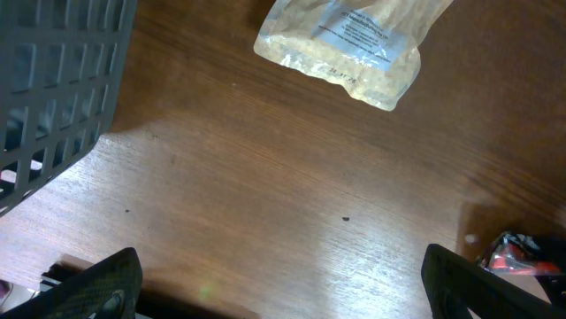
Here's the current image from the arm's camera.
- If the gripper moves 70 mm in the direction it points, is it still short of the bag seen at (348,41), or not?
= yes
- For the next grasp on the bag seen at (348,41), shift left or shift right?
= right
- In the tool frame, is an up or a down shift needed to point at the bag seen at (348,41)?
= up
